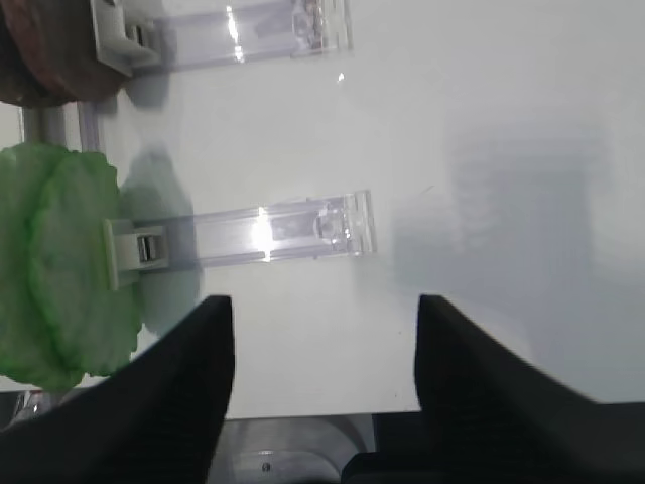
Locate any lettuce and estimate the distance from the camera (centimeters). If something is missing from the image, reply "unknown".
(60, 267), 21.8 cm

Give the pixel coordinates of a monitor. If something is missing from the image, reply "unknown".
unknown

